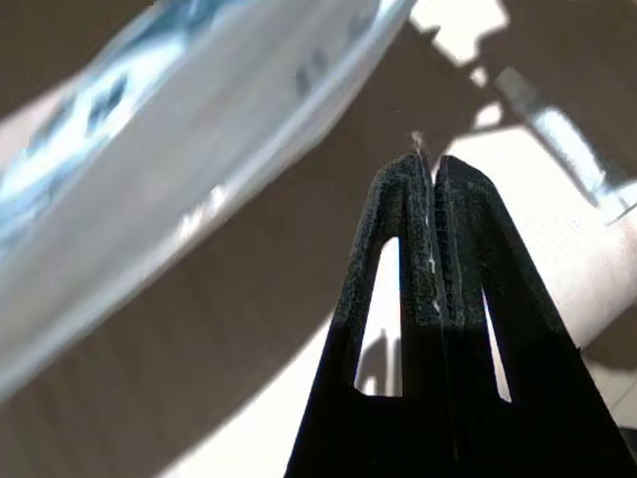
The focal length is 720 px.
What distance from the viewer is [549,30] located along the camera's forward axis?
0.299 metres

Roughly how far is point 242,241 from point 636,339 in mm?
877

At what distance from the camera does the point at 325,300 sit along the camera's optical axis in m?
0.275

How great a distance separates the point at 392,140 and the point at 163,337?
115 mm

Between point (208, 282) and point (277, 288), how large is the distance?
26 mm

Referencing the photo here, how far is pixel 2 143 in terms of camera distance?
28.6 cm

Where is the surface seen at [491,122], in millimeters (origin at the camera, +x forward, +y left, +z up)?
(288, -71, 47)

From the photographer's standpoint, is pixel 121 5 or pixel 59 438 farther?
pixel 121 5

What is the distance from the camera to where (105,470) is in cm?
25.6

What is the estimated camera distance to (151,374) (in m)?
0.267

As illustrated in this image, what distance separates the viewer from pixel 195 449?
0.848ft

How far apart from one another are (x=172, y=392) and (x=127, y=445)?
2.3 centimetres

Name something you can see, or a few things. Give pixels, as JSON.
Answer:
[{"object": "bag", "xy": [157, 127]}]

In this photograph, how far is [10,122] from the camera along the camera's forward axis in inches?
11.37

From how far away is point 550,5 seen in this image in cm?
30.2

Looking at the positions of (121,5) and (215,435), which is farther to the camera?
(121,5)

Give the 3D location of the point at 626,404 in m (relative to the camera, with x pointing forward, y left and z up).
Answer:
(0.981, -0.425, -0.227)

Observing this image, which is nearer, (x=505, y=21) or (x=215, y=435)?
(x=215, y=435)
